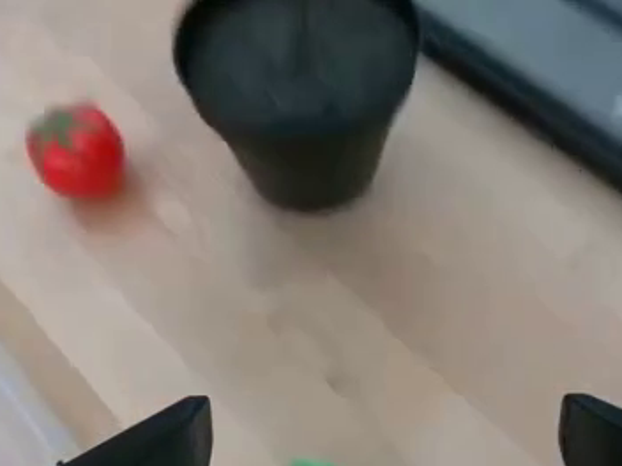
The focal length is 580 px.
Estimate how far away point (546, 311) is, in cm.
31.5
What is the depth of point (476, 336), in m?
0.312
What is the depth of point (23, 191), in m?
0.360
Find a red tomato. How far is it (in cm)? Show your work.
Pixel: (73, 140)
Edge pixels: (29, 150), (122, 150)
Size in pixels = 122 - 29 = 93 px
Real size ≈ 5.1 cm
Distance from the camera = focal length × real size / size in pixels = 580 × 5.1 / 93 = 31.8 cm
